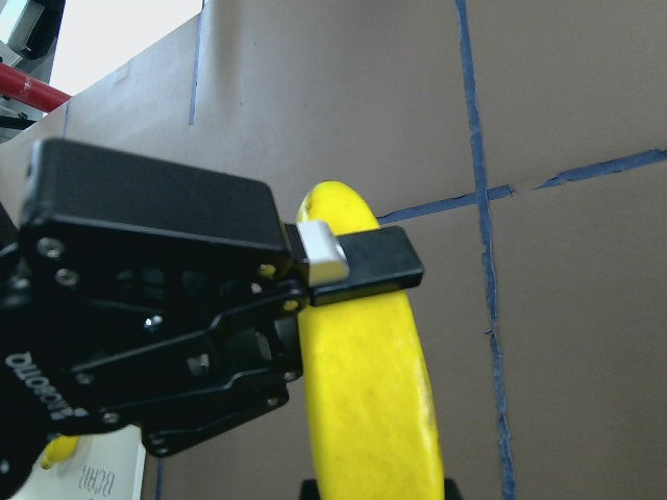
* **deeper of the spot at <622, 48> and the spot at <649, 421>:** The spot at <622, 48>.
* **depth reading for the spot at <635, 335>:** 31.4 cm.
* **distance from the spot at <486, 132> to the spot at <96, 203>:** 36.0 cm.
* **the spot at <534, 346> or the spot at <96, 203> farther away:** The spot at <534, 346>.
* **straight-line distance the spot at <169, 458> to the spot at <622, 48>:** 58.9 cm.
* **dist the spot at <534, 346> to the spot at <649, 421>:** 8.1 cm.
* **camera depth of the spot at <169, 458>:** 54.5 cm.
* **the spot at <486, 132> depth from viewpoint:** 40.9 cm.
